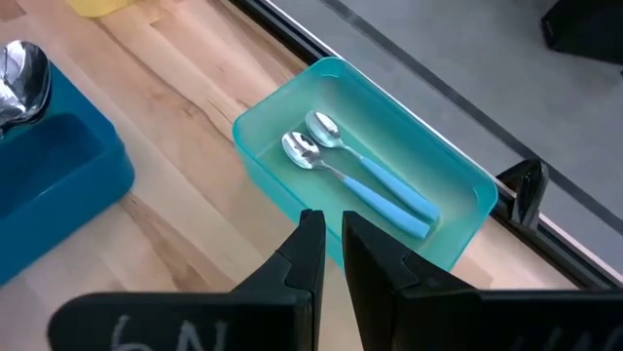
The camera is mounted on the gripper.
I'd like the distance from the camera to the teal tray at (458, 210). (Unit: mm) 272 millimetres
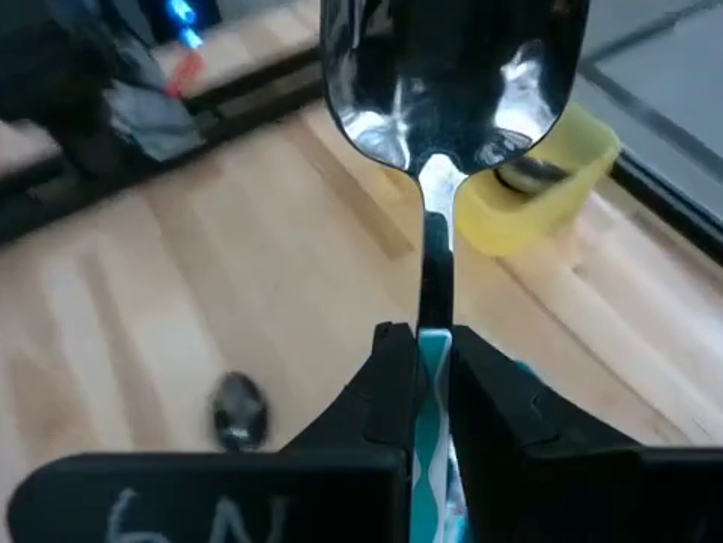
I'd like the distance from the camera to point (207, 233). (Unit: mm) 423 millimetres
